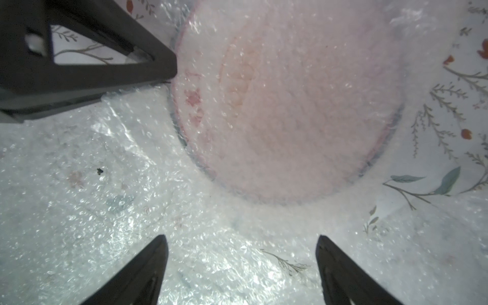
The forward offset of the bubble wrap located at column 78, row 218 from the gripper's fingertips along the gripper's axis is 6 centimeters.
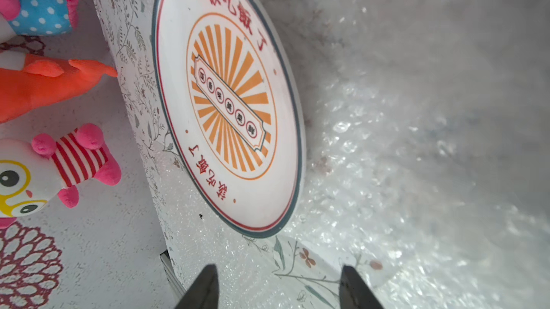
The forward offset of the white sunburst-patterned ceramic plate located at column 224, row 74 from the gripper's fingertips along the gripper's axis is 12 centimeters.
